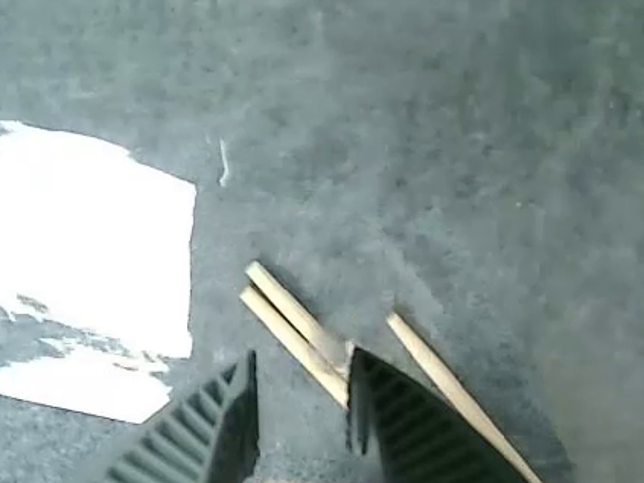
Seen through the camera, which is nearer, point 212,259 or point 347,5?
point 347,5

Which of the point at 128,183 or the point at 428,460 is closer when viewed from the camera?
the point at 428,460

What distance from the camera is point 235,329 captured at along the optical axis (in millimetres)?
202

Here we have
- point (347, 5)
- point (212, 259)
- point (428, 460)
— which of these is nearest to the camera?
point (428, 460)

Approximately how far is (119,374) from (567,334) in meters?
0.135

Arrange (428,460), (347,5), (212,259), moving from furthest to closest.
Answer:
(212,259) → (347,5) → (428,460)

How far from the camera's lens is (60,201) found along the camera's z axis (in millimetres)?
186

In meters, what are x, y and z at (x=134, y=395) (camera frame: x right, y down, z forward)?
(-0.057, 0.047, 0.208)

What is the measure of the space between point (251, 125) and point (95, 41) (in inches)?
1.72

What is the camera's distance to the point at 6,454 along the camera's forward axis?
0.214 metres

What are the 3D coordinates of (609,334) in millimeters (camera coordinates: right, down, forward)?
(85, 28, 206)

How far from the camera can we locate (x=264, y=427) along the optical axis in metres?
0.214

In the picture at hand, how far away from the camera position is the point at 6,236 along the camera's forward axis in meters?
0.189

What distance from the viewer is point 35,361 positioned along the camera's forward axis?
20.3cm

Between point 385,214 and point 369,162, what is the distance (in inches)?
0.61

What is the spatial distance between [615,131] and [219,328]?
0.399 ft

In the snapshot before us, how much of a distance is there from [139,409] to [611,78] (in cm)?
16.3

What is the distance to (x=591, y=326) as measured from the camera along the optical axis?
0.205 m

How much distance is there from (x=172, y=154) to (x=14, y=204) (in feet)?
0.151

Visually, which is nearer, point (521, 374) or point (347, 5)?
point (347, 5)

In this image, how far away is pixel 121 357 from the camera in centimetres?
20.4

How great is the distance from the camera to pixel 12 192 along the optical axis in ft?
0.607

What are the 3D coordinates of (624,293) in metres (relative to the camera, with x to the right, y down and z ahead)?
(0.088, 0.015, 0.201)
